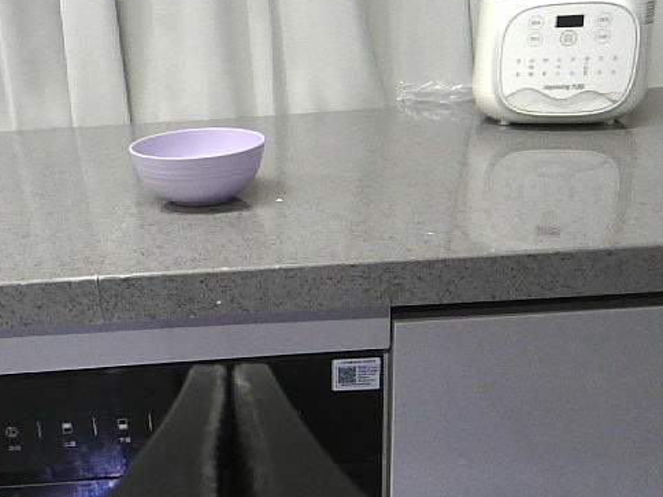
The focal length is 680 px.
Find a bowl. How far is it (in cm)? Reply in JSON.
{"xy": [196, 164], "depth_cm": 61.2}
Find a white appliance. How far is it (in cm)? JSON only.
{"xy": [567, 3], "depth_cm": 81.1}
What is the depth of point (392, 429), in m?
0.588
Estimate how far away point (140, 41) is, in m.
1.100
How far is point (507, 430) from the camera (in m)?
0.584
